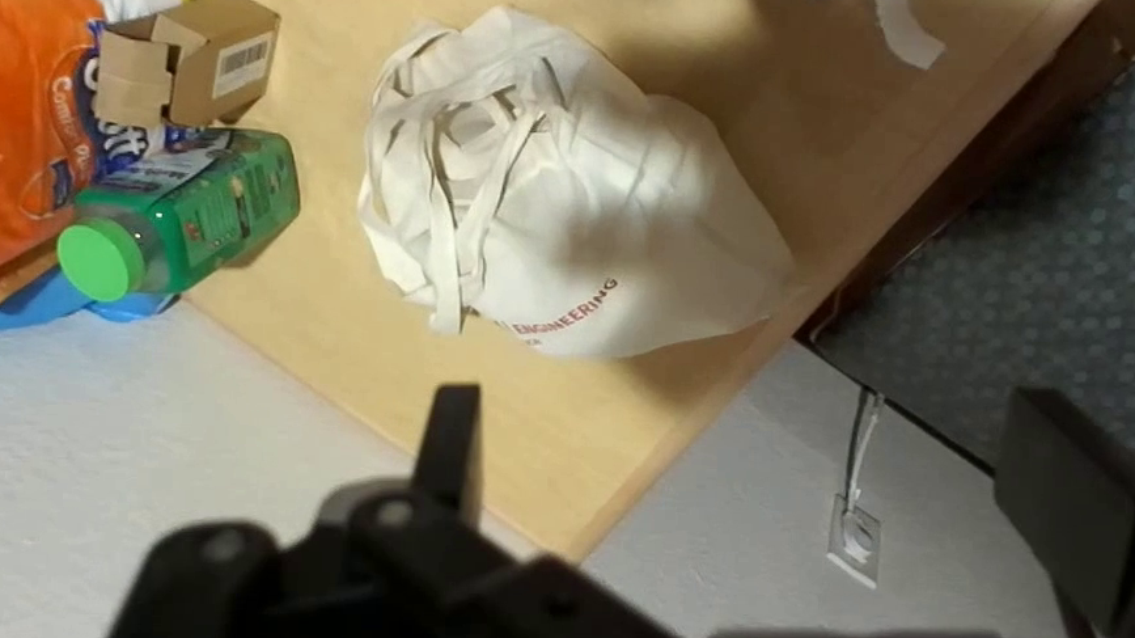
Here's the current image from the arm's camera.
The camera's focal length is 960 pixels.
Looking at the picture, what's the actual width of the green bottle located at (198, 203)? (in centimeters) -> approximately 10.4 centimeters
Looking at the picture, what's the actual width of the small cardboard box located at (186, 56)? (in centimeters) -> approximately 8.6 centimeters
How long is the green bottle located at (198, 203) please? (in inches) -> approximately 8.1 inches
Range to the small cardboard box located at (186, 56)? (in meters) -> approximately 0.671 meters
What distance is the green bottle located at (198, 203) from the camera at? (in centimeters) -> approximately 70.1 centimeters
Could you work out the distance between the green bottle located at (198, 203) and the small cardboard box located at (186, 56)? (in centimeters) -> approximately 10.3 centimeters
